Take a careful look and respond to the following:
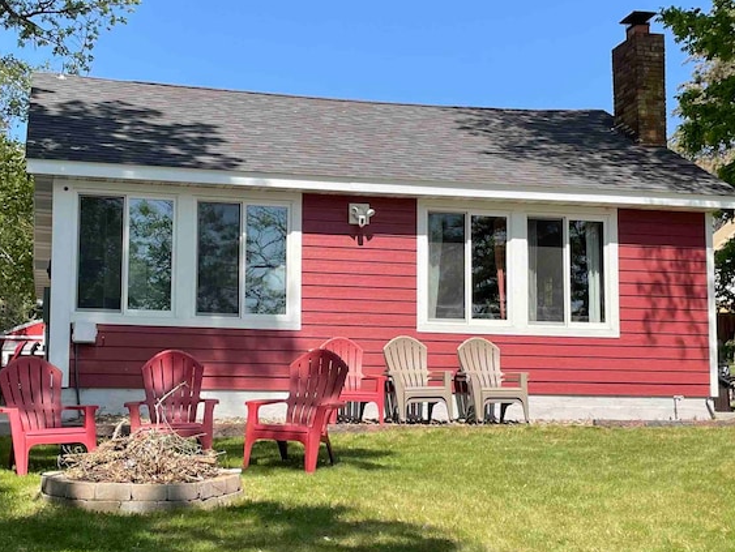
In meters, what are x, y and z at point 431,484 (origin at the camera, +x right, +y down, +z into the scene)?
(0.45, 1.50, 6.83)

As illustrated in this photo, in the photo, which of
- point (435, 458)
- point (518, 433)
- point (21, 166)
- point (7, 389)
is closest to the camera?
point (7, 389)

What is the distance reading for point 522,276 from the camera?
1250 centimetres

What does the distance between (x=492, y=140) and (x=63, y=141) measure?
6361mm

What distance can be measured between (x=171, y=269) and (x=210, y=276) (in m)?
0.49

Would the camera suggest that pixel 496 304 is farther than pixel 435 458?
Yes

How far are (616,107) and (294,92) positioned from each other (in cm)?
519

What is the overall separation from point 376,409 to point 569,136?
5.95 meters

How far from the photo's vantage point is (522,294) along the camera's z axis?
12.4 metres

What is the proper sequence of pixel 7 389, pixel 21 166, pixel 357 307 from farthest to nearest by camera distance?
1. pixel 21 166
2. pixel 357 307
3. pixel 7 389

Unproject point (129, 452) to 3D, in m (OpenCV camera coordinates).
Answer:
(-1.49, 1.10, 5.84)

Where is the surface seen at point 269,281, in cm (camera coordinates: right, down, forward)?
(-122, 7, 1174)

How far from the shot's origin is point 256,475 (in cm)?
696

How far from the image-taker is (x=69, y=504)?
5537 millimetres

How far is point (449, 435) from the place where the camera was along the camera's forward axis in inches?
388

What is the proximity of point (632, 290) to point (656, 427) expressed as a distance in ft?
7.51

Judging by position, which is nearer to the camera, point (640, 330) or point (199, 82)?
point (640, 330)

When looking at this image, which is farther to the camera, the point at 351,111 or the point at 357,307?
the point at 351,111

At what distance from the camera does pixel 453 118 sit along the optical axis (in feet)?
50.6

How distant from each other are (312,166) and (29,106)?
3864 mm

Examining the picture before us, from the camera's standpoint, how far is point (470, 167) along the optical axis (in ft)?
41.8

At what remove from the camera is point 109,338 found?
10.9 meters

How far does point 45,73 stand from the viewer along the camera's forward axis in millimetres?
14004
